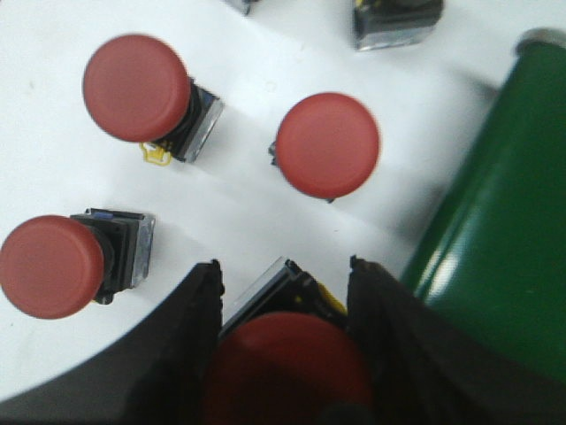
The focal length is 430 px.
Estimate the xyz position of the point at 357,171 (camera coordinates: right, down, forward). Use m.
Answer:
(0.027, -0.008, 0.156)

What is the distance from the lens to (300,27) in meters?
0.229

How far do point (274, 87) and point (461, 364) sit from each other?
0.596 ft

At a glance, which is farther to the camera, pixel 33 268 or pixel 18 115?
pixel 18 115

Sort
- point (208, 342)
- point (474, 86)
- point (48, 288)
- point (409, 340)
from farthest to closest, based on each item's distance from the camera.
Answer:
point (474, 86) > point (48, 288) > point (208, 342) > point (409, 340)

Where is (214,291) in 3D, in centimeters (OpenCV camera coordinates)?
(-1.9, 2.7, 11.9)

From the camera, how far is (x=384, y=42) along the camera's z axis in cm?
21.9

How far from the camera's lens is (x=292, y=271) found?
138 mm

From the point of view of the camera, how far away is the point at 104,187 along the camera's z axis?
0.232 metres

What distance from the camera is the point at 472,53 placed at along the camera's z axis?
227 mm

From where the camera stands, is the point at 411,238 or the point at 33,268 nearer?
the point at 33,268

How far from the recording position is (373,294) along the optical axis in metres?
0.107

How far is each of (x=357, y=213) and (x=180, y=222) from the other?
94 millimetres

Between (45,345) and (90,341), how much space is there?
0.024m

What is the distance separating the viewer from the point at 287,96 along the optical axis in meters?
0.230

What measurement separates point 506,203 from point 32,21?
0.804 ft

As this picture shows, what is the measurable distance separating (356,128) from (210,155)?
0.100 metres

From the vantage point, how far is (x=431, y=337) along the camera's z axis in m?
0.082

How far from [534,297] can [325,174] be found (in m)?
0.090

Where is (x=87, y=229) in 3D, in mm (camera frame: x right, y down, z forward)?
(-73, 14, 162)

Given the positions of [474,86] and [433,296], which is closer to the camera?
[433,296]

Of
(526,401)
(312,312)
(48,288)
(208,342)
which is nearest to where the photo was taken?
(526,401)

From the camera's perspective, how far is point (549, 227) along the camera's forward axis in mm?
161
